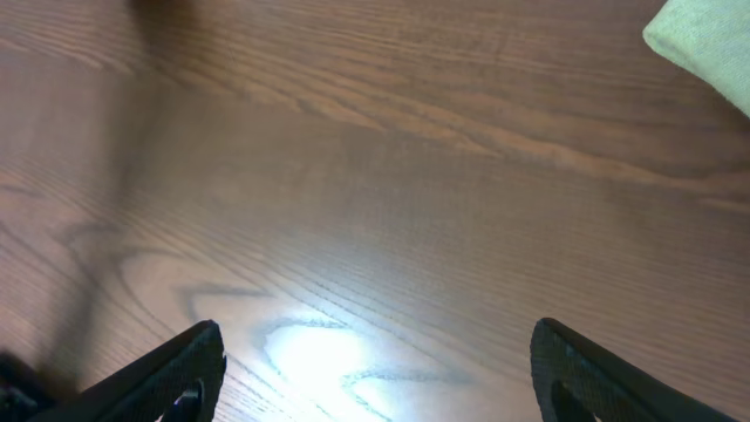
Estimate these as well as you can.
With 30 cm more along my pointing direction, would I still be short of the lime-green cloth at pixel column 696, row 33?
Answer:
no
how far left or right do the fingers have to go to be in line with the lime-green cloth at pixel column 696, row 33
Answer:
The arm's lateral step to align the jaws with the lime-green cloth at pixel column 696, row 33 is 0.229 m to the right.
